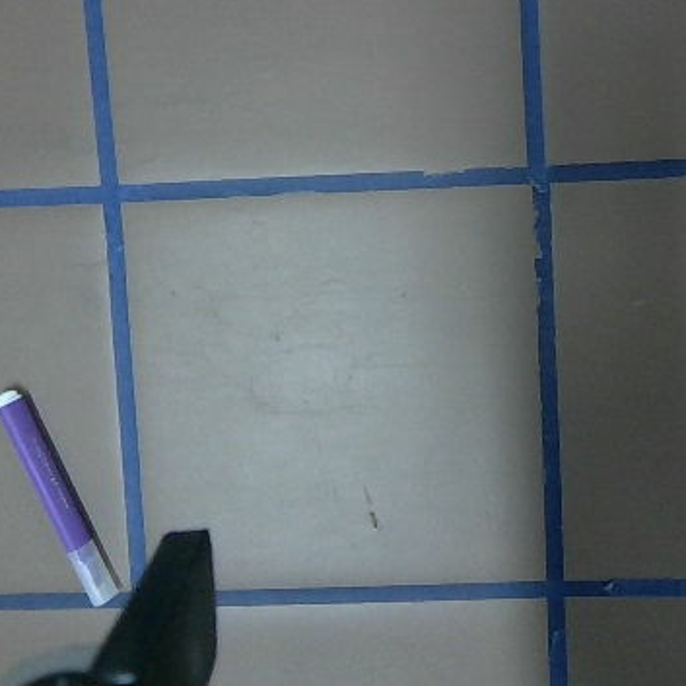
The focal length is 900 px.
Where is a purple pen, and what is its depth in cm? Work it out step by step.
Position in the image: (39, 457)
Opposite edges: (4, 391), (109, 600)
Apparent size = √((109 − 4)² + (600 − 391)²) = 234 px
True size ≈ 13.5 cm
Depth = focal length × true size / apparent size = 900 × 13.5 / 234 = 51.9 cm
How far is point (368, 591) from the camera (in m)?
0.524
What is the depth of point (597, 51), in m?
0.495
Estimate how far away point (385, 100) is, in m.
0.501
